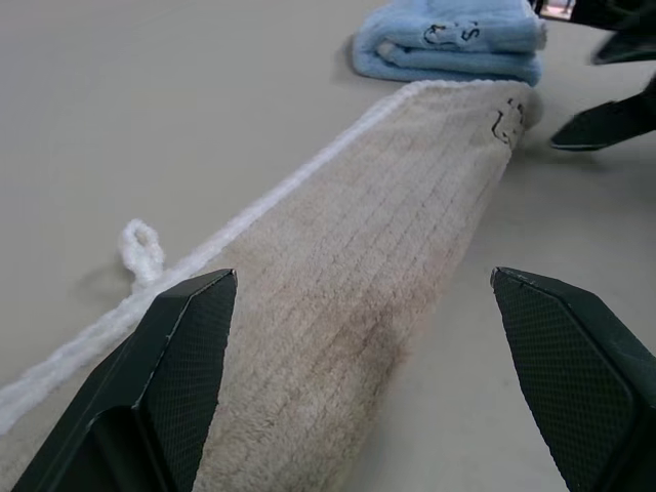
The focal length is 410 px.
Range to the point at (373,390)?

132 mm

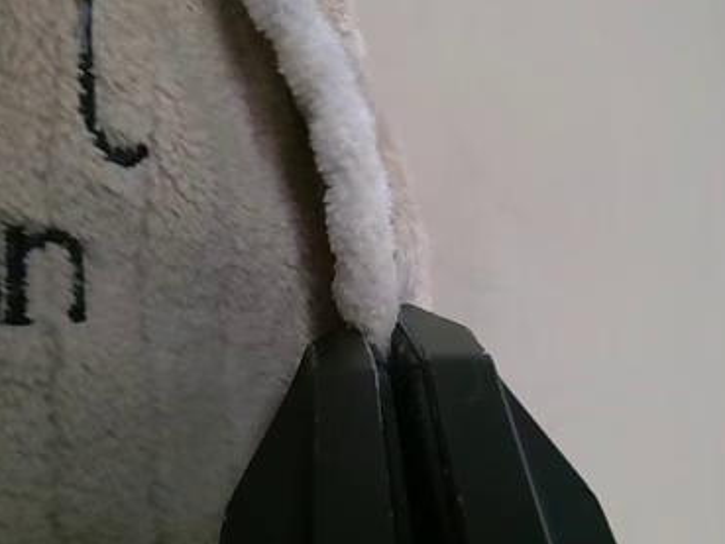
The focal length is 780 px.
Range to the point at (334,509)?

60 mm

